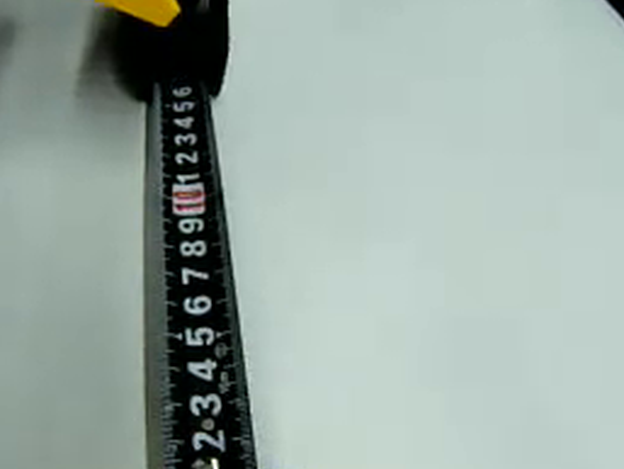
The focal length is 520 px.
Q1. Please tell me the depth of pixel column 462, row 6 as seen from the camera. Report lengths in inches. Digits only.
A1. 12.0

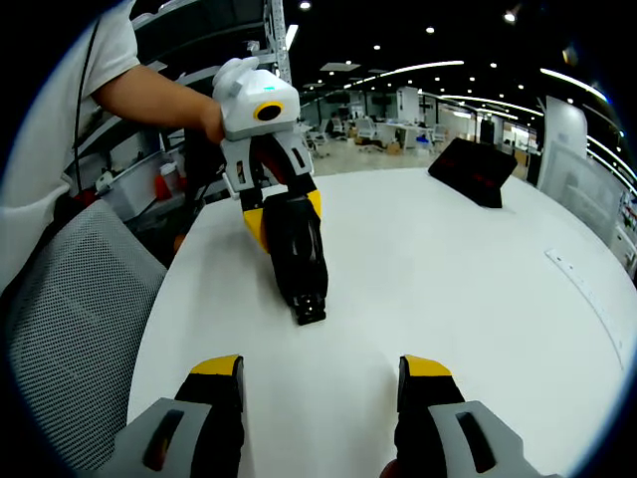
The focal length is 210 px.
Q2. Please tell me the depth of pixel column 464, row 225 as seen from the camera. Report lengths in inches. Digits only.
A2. 10.6

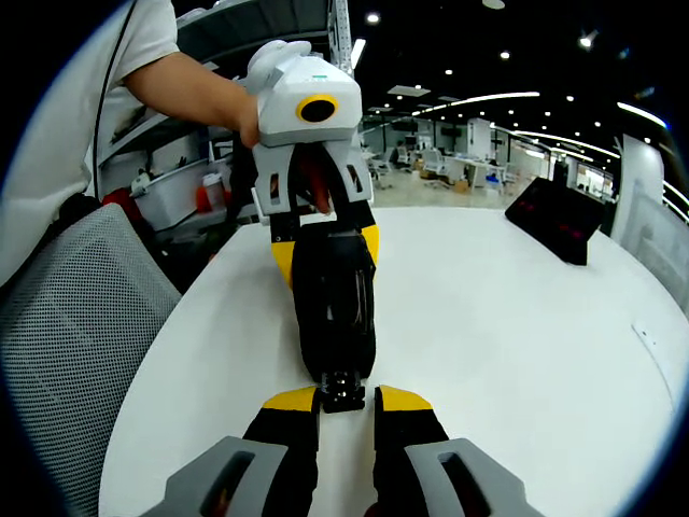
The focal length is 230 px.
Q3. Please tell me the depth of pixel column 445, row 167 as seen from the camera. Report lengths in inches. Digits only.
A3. 149.1

